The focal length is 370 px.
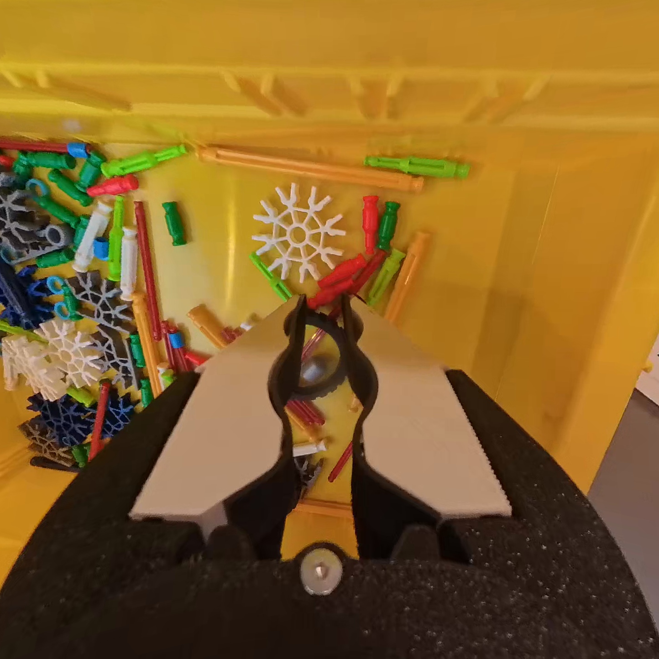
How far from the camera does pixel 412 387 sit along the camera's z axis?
0.297 ft

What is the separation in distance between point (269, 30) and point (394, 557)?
3.14 inches

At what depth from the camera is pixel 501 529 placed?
0.06 meters

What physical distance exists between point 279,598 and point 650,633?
50mm

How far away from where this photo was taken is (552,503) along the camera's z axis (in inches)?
2.53

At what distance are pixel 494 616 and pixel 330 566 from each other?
0.072 ft

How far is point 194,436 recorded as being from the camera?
77 mm

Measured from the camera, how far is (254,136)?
0.12 meters

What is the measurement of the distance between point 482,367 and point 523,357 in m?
0.02

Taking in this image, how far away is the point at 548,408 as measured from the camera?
0.12 m

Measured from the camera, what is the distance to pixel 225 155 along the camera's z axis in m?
0.14

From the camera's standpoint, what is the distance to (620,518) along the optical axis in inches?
7.09

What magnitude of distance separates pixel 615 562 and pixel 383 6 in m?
0.09

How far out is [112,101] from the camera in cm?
9.2

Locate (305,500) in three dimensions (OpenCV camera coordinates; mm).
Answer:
(-13, 96, 204)

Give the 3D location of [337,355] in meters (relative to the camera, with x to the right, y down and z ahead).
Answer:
(0.004, 0.012, 0.167)

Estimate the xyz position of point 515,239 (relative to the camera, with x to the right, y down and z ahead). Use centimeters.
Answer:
(7.0, -3.3, 13.9)
